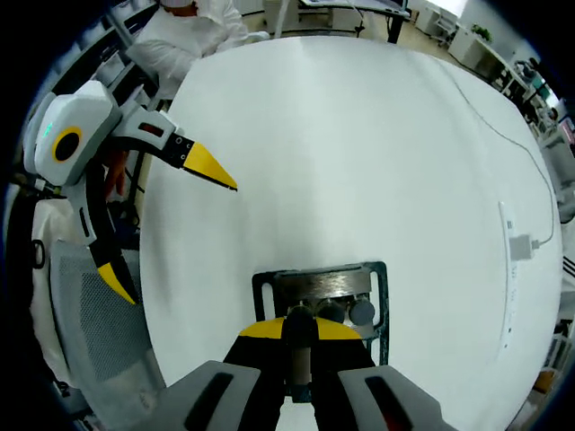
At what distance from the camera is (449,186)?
193mm

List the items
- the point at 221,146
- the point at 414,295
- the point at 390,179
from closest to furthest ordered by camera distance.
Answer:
1. the point at 414,295
2. the point at 390,179
3. the point at 221,146

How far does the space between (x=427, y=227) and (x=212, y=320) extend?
0.272 m

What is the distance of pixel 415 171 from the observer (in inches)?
7.86

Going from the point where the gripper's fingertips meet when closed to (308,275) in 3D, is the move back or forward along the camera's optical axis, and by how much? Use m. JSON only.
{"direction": "forward", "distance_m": 0.023}

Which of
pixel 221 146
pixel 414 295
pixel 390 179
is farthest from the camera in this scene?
pixel 221 146

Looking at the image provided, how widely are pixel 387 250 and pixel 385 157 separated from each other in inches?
4.45

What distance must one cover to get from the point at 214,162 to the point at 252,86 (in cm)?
22.3

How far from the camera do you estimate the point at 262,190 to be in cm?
20.8

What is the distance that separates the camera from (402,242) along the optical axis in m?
0.186

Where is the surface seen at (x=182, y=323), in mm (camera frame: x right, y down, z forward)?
(-142, 120, 186)

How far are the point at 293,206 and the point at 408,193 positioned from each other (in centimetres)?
13.7

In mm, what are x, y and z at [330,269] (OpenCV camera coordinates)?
(28, 35, 154)

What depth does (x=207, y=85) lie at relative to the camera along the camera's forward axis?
260mm

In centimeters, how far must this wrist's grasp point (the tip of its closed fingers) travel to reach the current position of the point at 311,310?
1.5

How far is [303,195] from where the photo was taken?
0.203m

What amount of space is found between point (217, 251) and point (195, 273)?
0.041 metres

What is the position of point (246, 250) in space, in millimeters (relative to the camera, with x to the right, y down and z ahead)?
(-53, 24, 197)

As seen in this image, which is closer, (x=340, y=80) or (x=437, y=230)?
(x=437, y=230)

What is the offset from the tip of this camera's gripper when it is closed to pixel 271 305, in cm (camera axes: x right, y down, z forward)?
(-2.9, 1.8, 5.8)

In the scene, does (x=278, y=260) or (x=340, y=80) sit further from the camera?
(x=340, y=80)

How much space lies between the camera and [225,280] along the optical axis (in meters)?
0.193

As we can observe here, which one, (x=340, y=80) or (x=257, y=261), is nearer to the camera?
(x=257, y=261)

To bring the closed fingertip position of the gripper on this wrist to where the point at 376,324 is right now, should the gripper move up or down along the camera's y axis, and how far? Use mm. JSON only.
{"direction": "down", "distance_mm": 40}

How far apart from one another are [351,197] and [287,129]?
12.0cm

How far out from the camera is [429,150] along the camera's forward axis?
0.669 ft

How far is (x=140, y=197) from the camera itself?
985 mm
